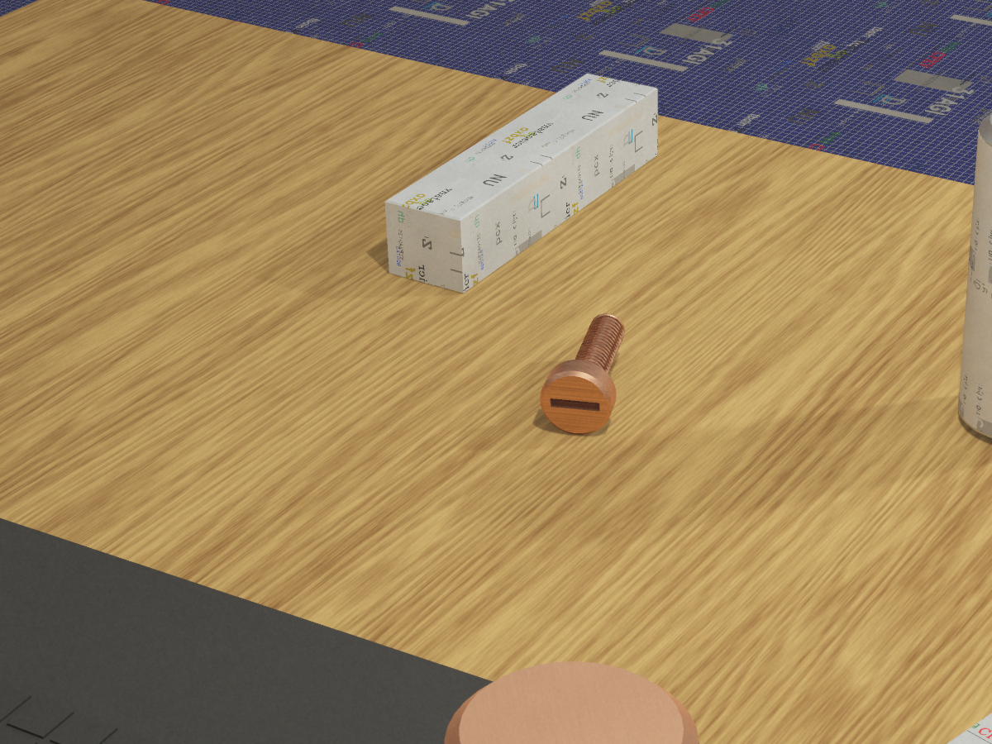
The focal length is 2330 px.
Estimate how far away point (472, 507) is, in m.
0.924
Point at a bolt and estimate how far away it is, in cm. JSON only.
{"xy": [584, 381], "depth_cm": 95.6}
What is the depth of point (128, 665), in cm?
81.8
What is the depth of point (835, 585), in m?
0.868
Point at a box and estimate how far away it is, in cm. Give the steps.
Position in the image: (520, 182)
Edge pixels: (493, 133), (553, 228)
Span in pixels = √((553 - 493)² + (228 - 133)²) = 112 px
Real span ≈ 5.6 cm
Depth = focal length · real span / span in pixels = 2330 · 5.6 / 112 = 116.5 cm
